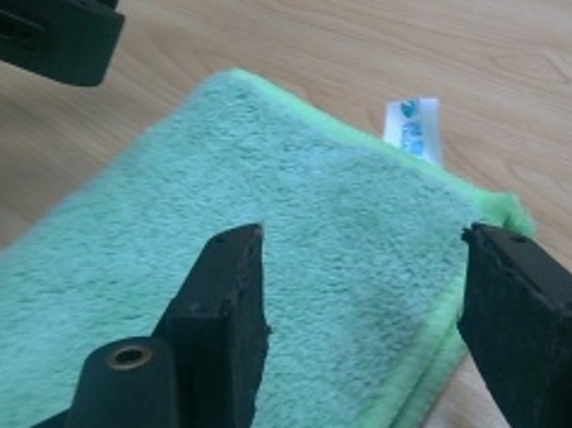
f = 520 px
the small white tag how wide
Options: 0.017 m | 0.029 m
0.017 m
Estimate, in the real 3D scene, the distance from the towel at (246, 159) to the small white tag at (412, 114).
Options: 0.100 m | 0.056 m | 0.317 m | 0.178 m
0.056 m
